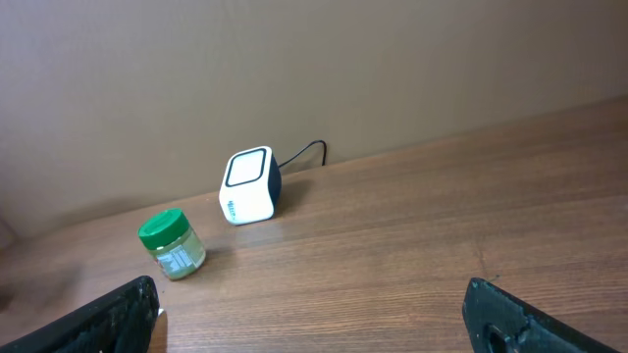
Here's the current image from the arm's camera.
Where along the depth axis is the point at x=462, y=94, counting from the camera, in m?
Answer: Roughly 0.553 m.
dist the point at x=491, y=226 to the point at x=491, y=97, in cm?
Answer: Roughly 29.4 cm in a straight line.
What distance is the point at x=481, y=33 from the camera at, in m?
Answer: I'd estimate 0.505 m.
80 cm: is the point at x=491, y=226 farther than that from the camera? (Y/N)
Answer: N.
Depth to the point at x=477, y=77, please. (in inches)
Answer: About 21.1 in.
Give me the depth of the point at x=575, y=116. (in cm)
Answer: About 50.7 cm.
